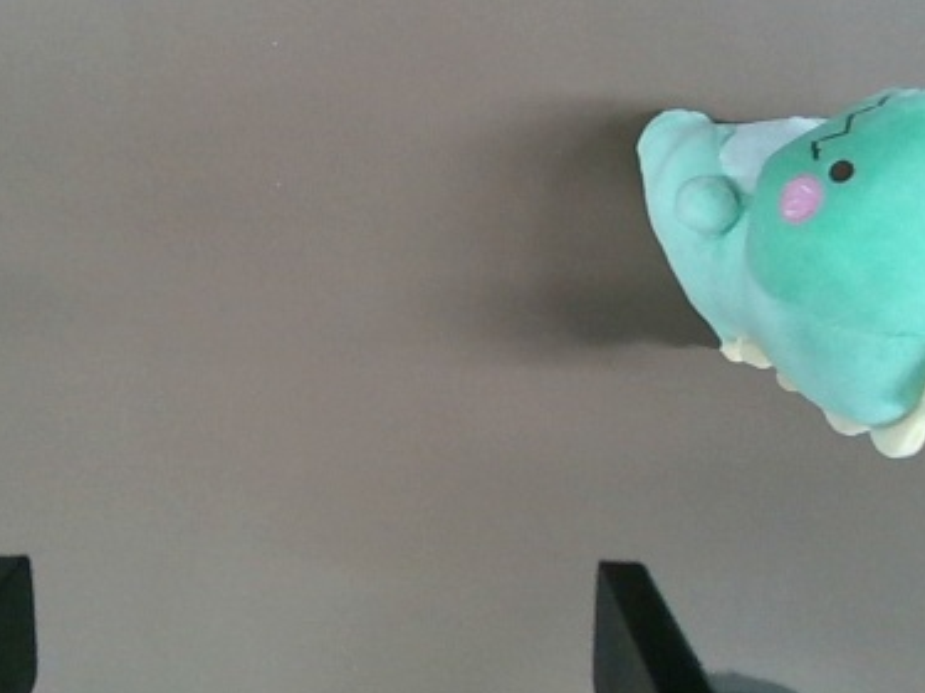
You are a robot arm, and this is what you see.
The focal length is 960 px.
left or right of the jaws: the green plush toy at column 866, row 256 Right
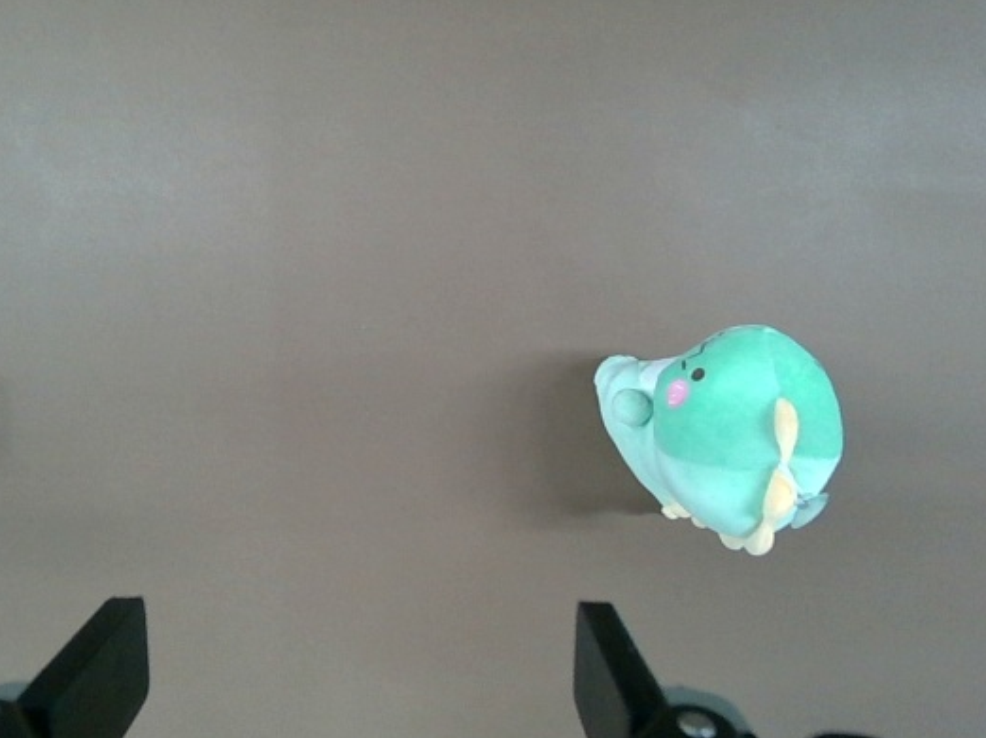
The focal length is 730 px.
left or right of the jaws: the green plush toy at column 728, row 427 Right
